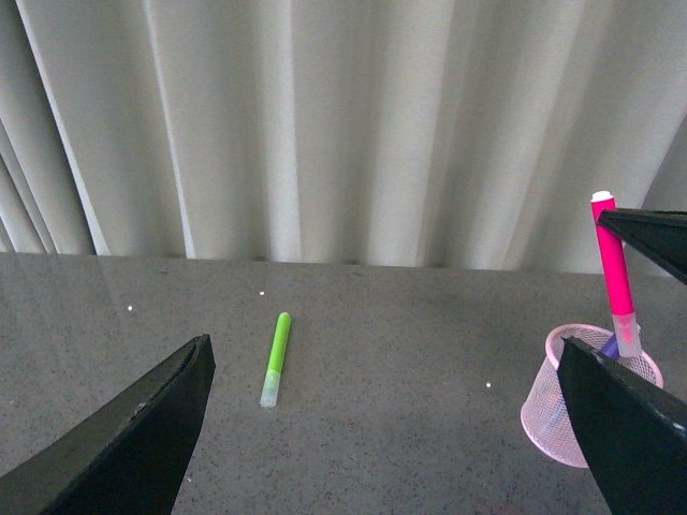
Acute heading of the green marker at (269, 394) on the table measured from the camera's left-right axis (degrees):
89
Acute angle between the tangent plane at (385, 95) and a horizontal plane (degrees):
86
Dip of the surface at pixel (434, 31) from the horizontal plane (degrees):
86
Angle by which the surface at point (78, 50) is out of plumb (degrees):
4
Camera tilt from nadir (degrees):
59
